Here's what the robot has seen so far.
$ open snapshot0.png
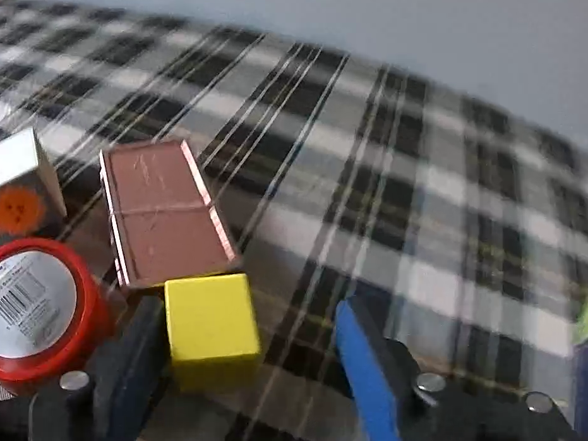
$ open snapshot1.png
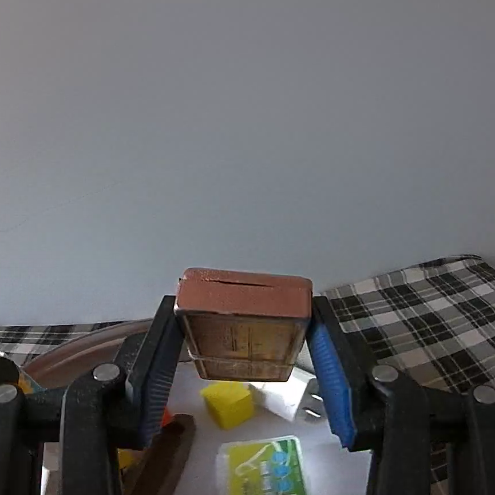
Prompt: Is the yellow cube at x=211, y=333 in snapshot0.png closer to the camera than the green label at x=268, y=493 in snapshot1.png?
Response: Yep.

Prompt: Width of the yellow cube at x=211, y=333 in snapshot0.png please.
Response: 2.5 cm.

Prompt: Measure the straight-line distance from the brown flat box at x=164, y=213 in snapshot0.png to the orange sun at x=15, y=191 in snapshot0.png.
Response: 6.2 cm.

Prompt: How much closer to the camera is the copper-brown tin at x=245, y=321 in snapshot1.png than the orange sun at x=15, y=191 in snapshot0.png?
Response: 3.2 cm.

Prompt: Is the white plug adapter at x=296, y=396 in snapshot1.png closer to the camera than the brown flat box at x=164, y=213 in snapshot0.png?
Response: Nope.

